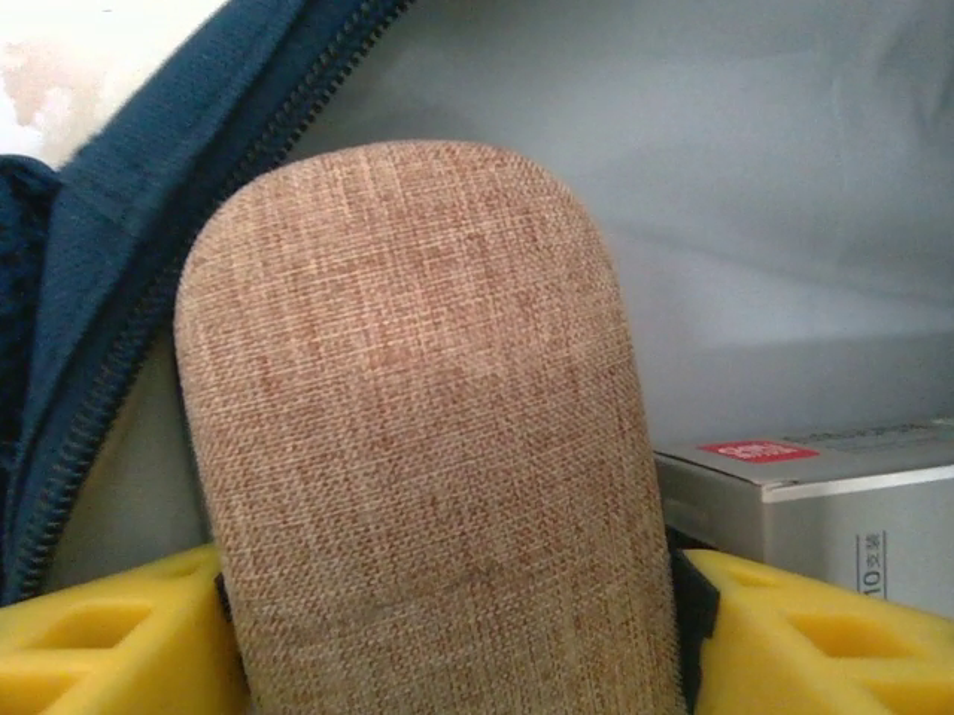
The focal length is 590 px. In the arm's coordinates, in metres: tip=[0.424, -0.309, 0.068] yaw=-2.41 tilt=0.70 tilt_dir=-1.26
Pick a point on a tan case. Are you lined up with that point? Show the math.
Tan case: pixel (403, 417)
Spot straight below the gripper: (472, 576)
Offset right in the picture ≈ -0.015 m
Offset up in the picture ≈ 0.023 m
Picture right, in the arm's axes = (cos(yaw), sin(yaw)) = (cos(-2.41), sin(-2.41)) = (-0.744, -0.668)
Picture up, in the arm's axes = (-sin(yaw), cos(yaw)) = (0.668, -0.744)
Move = offset right × picture right + offset up × picture up = -0.015 × (-0.744, -0.668) + 0.023 × (0.668, -0.744) = (0.027, -0.007) m
New position = tip + move = (0.424, -0.309) + (0.027, -0.007) = (0.451, -0.316) m
Length of the move = √(0.027² + (-0.007)²) = 0.028 m
Lined up (within 0.02 m)? 0.028 ≥ 0.02, so no
